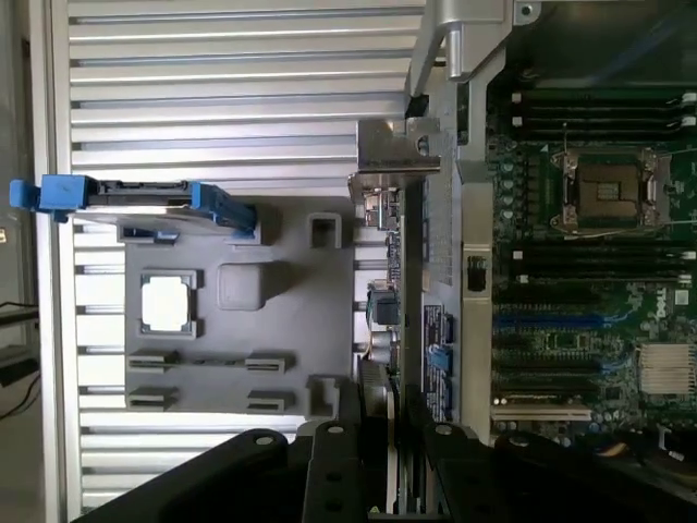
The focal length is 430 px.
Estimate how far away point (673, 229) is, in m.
0.377
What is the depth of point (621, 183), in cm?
37.7
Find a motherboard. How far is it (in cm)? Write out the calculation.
Position in the image: (594, 168)
Edge pixels: (592, 90), (592, 450)
Size in pixels = 450 - 90 = 360 px
Physical size ≈ 31.4 cm
Distance = focal length · physical size / size in pixels = 430 · 31.4 / 360 = 37.5 cm
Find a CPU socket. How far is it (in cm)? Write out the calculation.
Position in the image: (611, 193)
Edge pixels: (562, 191), (662, 191)
Size in pixels = 662 - 562 = 100 px
Physical size ≈ 8.7 cm
Distance = focal length · physical size / size in pixels = 430 · 8.7 / 100 = 37.4 cm
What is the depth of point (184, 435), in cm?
41.7
